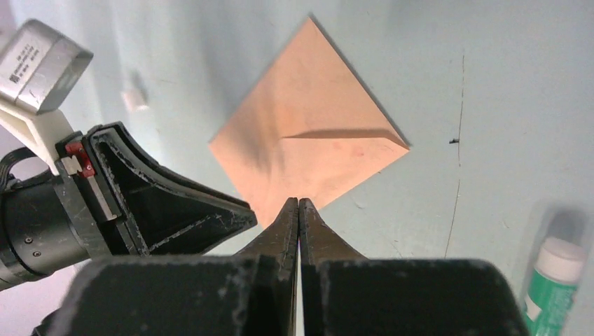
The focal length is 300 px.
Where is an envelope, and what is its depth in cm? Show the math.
Position in the image: (308, 138)
Edges: (257, 83), (341, 195)
Size in pixels = √((341 - 257)² + (195 - 83)²) = 140 px
True size ≈ 11.2 cm
Distance from the camera = focal length × true size / size in pixels = 300 × 11.2 / 140 = 24.0 cm
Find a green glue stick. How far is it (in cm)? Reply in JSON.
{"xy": [560, 264], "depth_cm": 15.2}
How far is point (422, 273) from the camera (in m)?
0.033
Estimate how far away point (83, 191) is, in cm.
16.3
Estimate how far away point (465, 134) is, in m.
0.173
